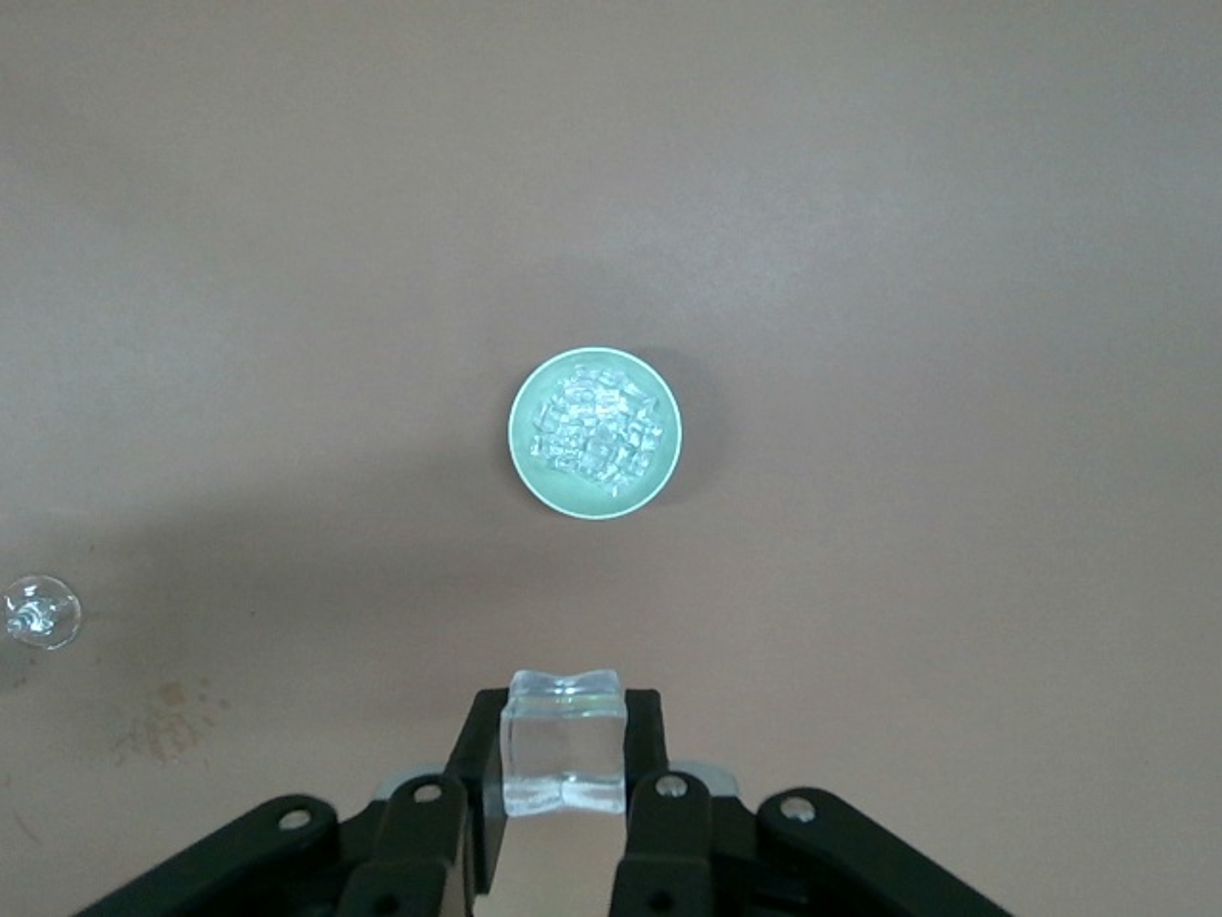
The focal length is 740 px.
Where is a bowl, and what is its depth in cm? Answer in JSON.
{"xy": [541, 478], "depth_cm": 59.5}
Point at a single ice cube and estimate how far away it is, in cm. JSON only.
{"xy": [564, 740], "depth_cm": 14.5}
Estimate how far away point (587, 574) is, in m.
0.64
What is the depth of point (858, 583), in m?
0.64
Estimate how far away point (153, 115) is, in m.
0.59
